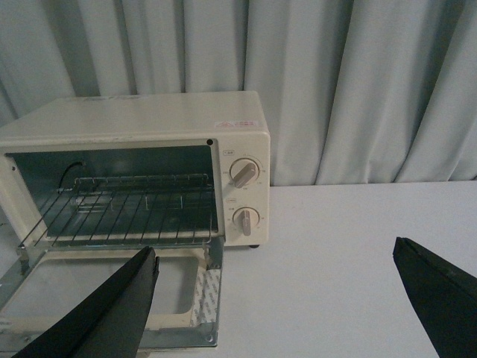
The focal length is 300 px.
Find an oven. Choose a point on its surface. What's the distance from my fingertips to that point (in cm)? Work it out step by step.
Where the fingertips would meet: pixel (262, 249), depth ≈ 10.0 cm
Oven: pixel (108, 177), depth ≈ 53.9 cm
Forward = object depth - fingertip depth = 53.9 - 10.0 = 43.9 cm
Right of the fingertips ≈ -24.6 cm
Down from the fingertips ≈ -3.2 cm
Distance = sqrt(forward^2 + right^2 + down^2) = sqrt(43.9^2 + (-24.6)^2 + (-3.2)^2) = 50.4 cm
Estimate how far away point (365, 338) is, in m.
0.344
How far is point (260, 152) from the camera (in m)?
0.362
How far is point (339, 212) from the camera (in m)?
0.549
